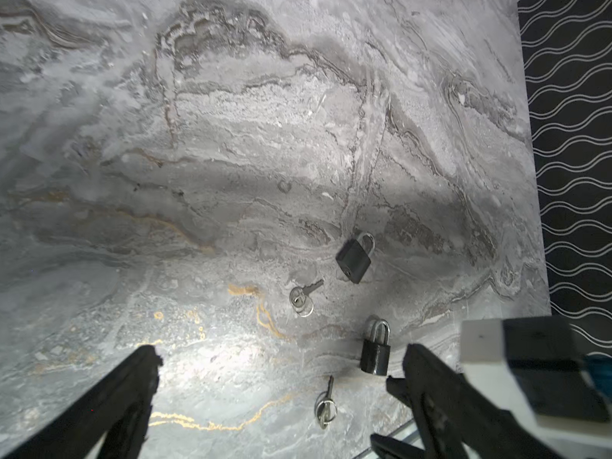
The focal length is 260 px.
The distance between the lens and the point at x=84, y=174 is 14.7 cm.
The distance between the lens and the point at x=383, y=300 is 30.3 cm.
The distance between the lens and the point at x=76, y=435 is 5.8 cm.
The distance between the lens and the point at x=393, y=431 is 30.3 cm.
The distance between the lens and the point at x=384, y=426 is 29.5 cm.
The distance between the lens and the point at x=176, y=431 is 17.6 cm.
